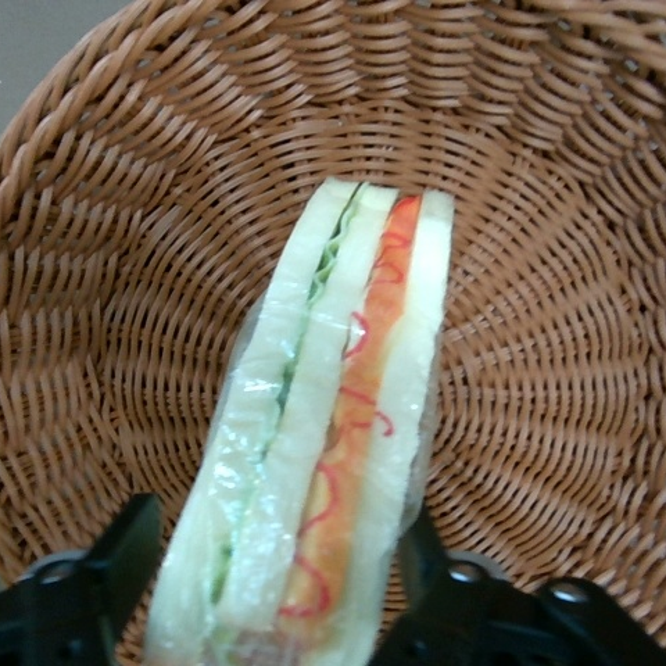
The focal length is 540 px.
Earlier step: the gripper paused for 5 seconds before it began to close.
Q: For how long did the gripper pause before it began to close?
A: The gripper paused for 5 seconds before it began to close.
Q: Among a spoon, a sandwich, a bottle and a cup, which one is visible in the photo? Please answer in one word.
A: Sandwich
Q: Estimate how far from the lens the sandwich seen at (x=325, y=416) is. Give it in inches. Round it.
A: 5
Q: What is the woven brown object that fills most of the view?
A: A wicker basket
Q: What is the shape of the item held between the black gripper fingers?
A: It is long and narrow, tapering somewhat toward its far end.
